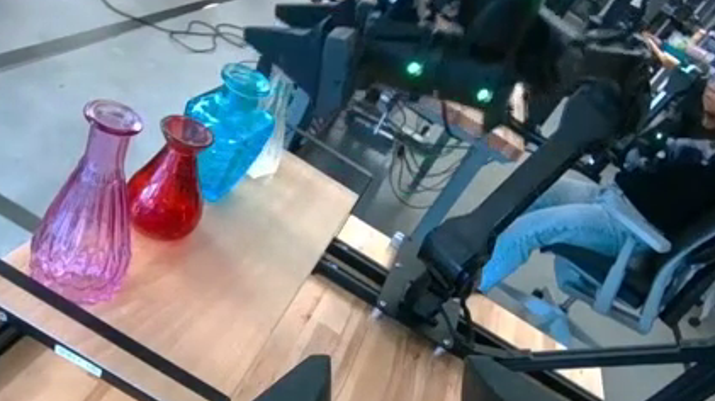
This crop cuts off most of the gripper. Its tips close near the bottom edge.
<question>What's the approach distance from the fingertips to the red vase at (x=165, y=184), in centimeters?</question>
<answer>37.1 cm</answer>
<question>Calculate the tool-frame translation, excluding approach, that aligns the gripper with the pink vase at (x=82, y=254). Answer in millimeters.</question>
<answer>205 mm to the left; 57 mm down</answer>
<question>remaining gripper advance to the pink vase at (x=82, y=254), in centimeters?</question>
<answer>27.7 cm</answer>
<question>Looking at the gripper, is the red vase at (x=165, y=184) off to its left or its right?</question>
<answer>left</answer>
